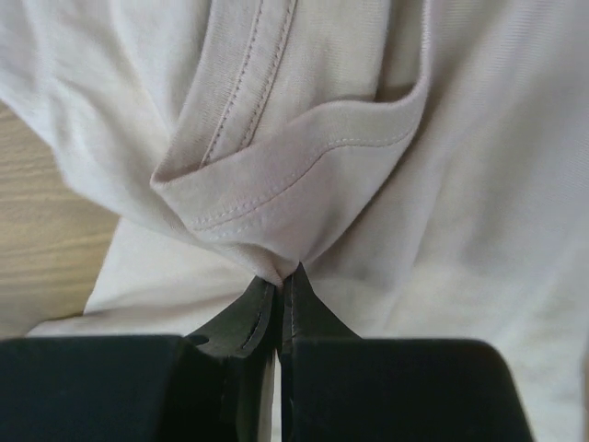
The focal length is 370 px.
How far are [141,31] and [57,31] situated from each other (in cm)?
3.5

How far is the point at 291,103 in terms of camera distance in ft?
0.395

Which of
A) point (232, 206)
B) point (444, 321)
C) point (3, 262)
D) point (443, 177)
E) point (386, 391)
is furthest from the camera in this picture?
point (3, 262)

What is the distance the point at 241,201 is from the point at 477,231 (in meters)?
0.096

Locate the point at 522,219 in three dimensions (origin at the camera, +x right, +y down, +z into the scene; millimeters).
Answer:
(88, -2, 140)

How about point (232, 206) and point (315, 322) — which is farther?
point (232, 206)

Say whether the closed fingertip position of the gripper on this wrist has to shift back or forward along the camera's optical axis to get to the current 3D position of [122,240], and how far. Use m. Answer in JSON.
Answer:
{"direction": "forward", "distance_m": 0.040}

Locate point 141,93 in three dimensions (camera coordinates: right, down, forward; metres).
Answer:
(-0.057, -0.048, 0.132)

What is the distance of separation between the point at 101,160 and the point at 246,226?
0.064 meters

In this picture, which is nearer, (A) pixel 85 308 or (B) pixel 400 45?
(B) pixel 400 45

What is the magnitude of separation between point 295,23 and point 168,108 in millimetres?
52

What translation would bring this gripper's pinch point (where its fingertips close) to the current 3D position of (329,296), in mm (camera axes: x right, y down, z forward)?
(21, 14, 17)

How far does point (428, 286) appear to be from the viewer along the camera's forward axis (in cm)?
16.2

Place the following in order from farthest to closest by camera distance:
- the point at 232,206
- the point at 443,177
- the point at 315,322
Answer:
the point at 443,177, the point at 232,206, the point at 315,322

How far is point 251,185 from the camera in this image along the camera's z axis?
118mm

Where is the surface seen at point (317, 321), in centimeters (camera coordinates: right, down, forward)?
(0.5, 2.3, 8.5)

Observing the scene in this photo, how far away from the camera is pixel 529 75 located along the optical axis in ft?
0.389

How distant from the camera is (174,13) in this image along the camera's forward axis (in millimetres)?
116

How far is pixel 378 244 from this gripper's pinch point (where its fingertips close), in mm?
41

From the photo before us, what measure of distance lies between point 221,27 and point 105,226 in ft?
0.400

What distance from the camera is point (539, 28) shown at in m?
0.111

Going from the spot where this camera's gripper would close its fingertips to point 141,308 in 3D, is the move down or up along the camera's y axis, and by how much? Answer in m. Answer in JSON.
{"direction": "down", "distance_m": 0.029}

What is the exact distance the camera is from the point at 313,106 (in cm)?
12.1

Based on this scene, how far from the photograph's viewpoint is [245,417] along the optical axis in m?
0.060

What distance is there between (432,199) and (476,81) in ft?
0.144

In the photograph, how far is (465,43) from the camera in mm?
115

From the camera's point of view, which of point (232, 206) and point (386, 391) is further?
point (232, 206)
